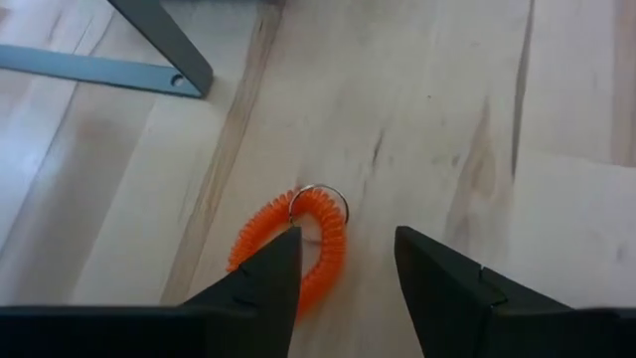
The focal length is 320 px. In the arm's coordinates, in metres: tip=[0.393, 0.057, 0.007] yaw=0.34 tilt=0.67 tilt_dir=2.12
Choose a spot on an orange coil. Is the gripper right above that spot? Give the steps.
Orange coil: at (314, 204)
Where the gripper would land: (354, 245)
Error right in the picture ≈ -0.016 m
Error up in the picture ≈ 0.016 m
Picture right, in the arm's axes = (cos(yaw), sin(yaw)) = (cos(0.34), sin(0.34)) = (0.943, 0.333)
Picture up, in the arm's axes = (-sin(yaw), cos(yaw)) = (-0.333, 0.943)
Move = error right × picture right + error up × picture up = -0.016 × (0.943, 0.333) + 0.016 × (-0.333, 0.943) = (-0.020, 0.010) m
Target = tip + move = (0.393, 0.057) + (-0.020, 0.010) = (0.373, 0.067) m
Distance to move = √((-0.020)² + 0.010²) = 0.022 m
Lined up (within 0.02 m)? 0.022 ≥ 0.02, so no
